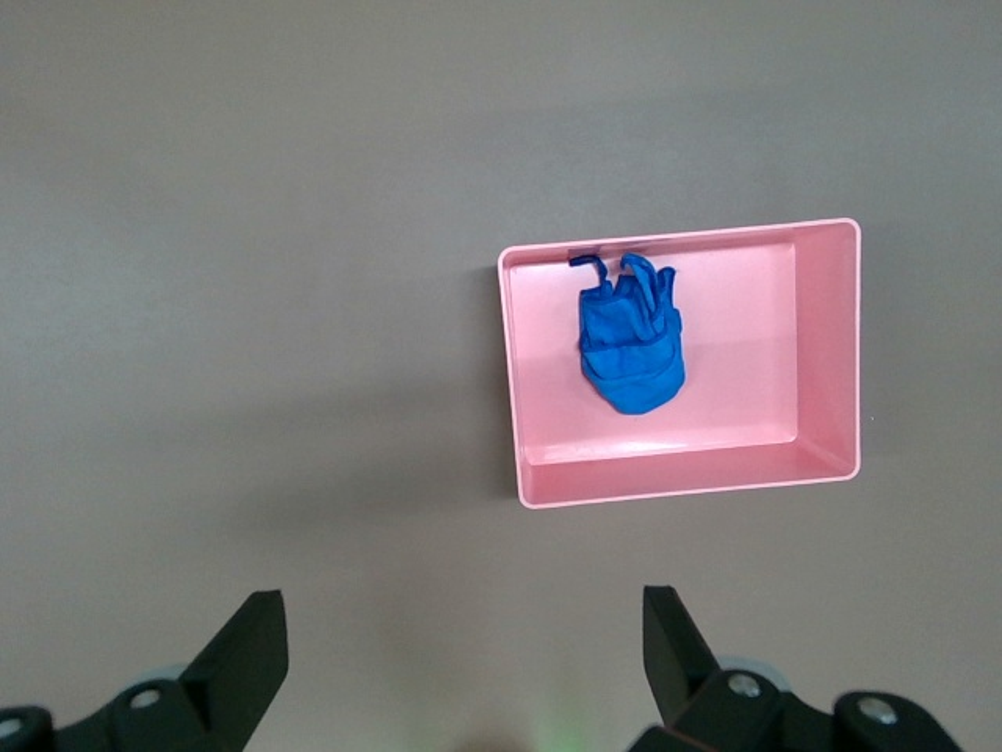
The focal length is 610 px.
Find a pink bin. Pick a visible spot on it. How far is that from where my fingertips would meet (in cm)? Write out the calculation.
Where the fingertips would meet: at (464, 599), depth ≈ 16.4 cm
Pink bin: at (763, 414), depth ≈ 65.3 cm
Forward = object depth - fingertip depth = 65.3 - 16.4 = 48.9 cm
Right of the fingertips ≈ 29.0 cm
Down from the fingertips ≈ -2.1 cm
Distance = √(forward² + right² + down²) = √(48.9² + 29.0² + (-2.1)²) = 56.9 cm
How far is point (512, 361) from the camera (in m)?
0.581
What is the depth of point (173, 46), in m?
0.589
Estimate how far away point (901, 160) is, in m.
0.610
